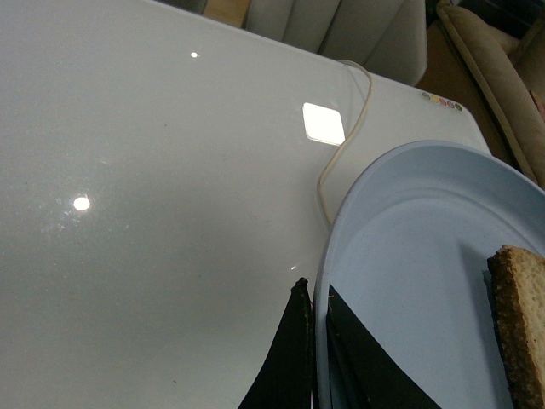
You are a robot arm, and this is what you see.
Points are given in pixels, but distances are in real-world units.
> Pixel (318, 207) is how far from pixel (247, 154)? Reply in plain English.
Looks like 12.8 cm.
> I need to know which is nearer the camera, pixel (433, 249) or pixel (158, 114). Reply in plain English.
Pixel (433, 249) is closer.
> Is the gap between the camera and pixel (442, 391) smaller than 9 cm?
No.
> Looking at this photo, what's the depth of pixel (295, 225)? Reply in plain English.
About 46.4 cm from the camera.
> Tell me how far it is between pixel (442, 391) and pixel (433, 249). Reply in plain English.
About 5.9 cm, straight-line.
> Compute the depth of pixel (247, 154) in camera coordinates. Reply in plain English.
Roughly 49.1 cm.
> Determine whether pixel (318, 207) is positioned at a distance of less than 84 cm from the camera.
Yes.
